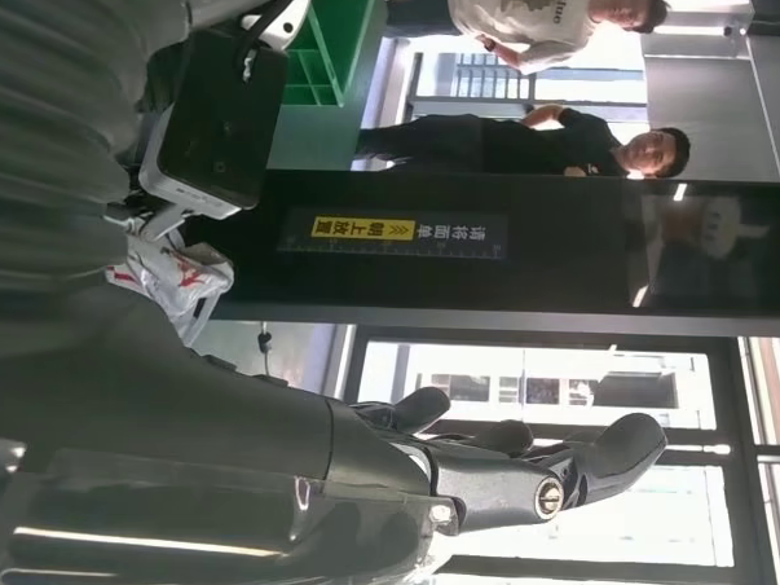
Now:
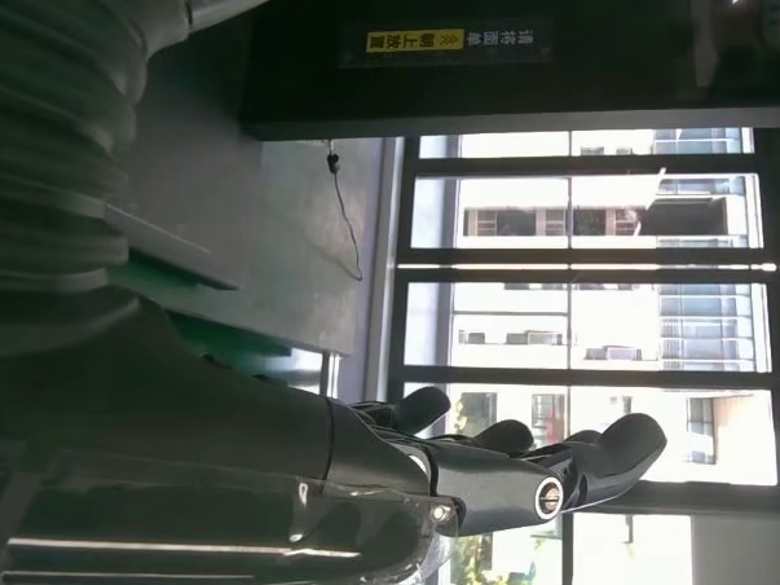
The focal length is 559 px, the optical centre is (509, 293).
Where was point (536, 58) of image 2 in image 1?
[487, 255]
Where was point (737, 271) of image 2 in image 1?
[691, 452]
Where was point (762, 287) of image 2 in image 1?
[717, 471]
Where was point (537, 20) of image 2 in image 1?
[491, 218]
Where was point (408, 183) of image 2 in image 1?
[360, 346]
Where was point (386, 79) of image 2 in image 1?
[329, 265]
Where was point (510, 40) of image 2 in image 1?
[461, 235]
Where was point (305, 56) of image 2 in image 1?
[248, 235]
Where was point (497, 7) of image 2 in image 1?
[451, 203]
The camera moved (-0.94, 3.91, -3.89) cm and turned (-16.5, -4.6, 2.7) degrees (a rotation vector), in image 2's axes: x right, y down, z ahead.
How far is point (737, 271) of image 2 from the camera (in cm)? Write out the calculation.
Same point in image 1: (691, 452)
Lens distortion: small
Corrected for the turn = (691, 452) rotated by (16.5, 4.6, -2.7) degrees = (738, 279)
Disparity in y = 279 − 271 = 8 px, too small to triangulate
Estimated depth ≈ 265.4 cm
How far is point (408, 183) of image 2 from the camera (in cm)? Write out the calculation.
Same point in image 1: (360, 346)
Lens distortion: small
Corrected for the turn = (360, 346) rotated by (16.5, 4.6, -2.7) degrees = (405, 190)
Disparity in y = 190 − 183 = 7 px, too small to triangulate
Estimated depth ≈ 309.6 cm
